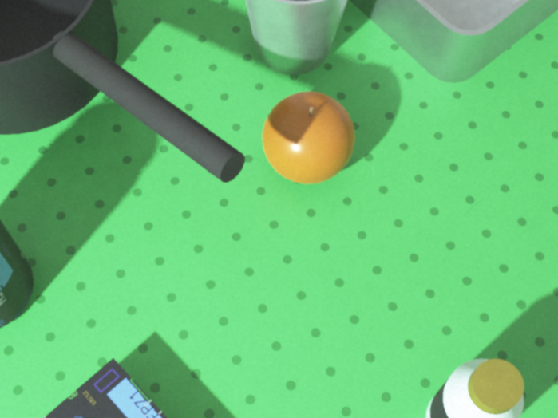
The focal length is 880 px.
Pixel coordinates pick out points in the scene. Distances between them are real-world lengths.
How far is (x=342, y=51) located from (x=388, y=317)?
0.757 feet

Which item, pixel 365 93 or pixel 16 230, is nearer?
pixel 16 230

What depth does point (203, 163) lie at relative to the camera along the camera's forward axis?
1.803 ft

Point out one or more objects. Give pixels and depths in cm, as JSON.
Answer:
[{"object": "bottle", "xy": [476, 406], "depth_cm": 51.1}]

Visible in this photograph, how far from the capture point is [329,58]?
72.2cm

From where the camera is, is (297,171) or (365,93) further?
(365,93)

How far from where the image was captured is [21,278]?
59.9 cm

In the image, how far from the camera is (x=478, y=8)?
74.3 cm

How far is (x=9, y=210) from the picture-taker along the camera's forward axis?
0.659 meters

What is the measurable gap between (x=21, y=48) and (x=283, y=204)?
254mm

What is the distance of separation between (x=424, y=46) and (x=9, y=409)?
41.4 centimetres

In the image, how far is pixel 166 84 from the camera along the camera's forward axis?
2.323ft

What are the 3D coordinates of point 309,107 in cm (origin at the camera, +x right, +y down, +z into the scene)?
(2.2, -7.3, 62.8)

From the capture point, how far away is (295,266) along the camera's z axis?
2.115ft

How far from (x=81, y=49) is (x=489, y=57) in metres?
0.326

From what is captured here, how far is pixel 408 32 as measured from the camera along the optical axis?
70.4 cm

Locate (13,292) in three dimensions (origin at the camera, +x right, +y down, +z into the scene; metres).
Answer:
(-0.179, 0.056, 0.592)
